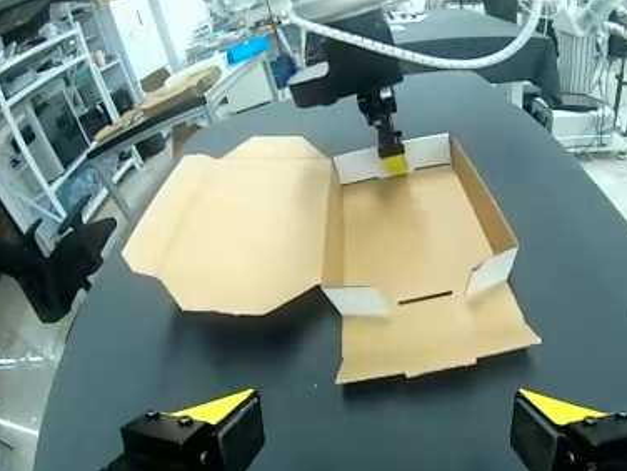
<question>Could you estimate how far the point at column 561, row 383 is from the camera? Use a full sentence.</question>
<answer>The range from the camera to the point at column 561, row 383 is 0.180 m.</answer>
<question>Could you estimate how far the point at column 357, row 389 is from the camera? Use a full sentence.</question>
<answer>The range from the camera to the point at column 357, row 389 is 0.233 m.</answer>
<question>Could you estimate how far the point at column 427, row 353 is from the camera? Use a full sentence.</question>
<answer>The range from the camera to the point at column 427, row 353 is 0.229 m.</answer>
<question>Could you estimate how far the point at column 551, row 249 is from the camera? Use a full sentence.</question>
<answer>The range from the camera to the point at column 551, row 249 is 0.267 m.</answer>
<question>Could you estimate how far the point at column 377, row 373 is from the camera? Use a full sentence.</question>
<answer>The range from the camera to the point at column 377, row 373 is 0.228 m.</answer>
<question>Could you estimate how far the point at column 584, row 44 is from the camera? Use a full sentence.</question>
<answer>The range from the camera to the point at column 584, row 44 is 1.247 m.</answer>
